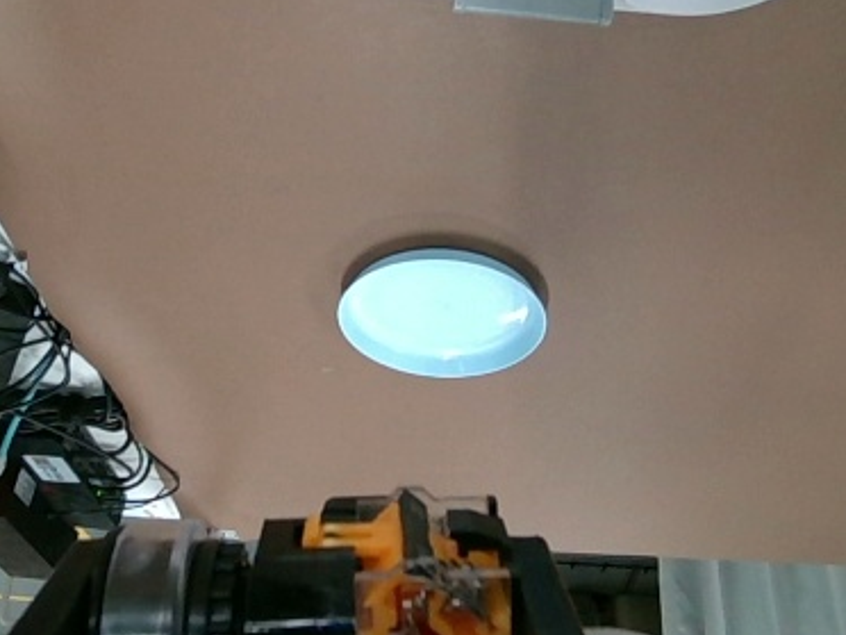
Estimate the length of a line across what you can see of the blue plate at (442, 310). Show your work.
Physical span ~ 18.0 cm
Edges: (337, 311), (544, 311)
Span in the image = 544 - 337 = 207 px
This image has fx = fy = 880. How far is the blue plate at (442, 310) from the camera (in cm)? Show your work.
Distance = focal length * physical span / span in the image = 880 * 18.0 / 207 = 76.5 cm
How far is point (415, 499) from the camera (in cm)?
15.5
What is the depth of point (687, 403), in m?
0.877
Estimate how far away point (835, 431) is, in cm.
89.5
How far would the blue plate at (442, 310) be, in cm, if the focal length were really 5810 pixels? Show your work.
Distance = focal length * physical span / span in the image = 5810 * 18.0 / 207 = 505.2 cm
